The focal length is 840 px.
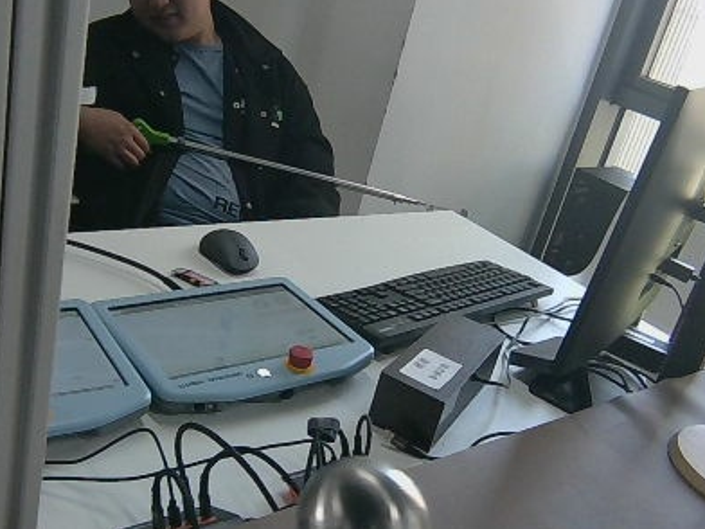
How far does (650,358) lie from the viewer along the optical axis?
4.159ft

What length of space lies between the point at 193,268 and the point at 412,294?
0.328 m

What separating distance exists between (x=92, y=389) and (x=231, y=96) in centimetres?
105.4

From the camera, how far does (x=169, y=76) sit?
1690 mm

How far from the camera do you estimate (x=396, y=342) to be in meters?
1.120

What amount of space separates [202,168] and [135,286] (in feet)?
2.109

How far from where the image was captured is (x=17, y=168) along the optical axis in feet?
1.160

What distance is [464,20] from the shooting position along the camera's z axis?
7.681 ft

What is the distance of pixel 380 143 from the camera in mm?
2349

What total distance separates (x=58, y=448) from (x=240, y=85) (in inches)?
45.06

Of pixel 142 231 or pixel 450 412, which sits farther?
pixel 142 231

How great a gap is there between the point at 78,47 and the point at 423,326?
851 millimetres

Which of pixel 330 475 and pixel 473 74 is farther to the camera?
pixel 473 74

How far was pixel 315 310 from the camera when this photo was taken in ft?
3.626

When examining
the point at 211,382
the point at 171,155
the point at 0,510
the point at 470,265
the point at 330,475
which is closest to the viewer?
the point at 330,475

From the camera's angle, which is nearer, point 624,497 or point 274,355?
point 624,497

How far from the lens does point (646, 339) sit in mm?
1316

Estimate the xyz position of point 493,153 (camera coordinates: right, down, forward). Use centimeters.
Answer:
(44.9, -35.3, 270.3)

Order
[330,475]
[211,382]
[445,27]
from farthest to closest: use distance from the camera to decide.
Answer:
[445,27], [211,382], [330,475]

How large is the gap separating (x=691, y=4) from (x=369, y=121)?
117.3 cm

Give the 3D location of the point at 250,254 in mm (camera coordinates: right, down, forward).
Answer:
(-152, -15, 1247)

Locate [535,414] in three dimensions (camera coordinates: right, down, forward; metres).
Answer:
(0.231, 0.191, 1.075)

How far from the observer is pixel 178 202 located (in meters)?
1.682
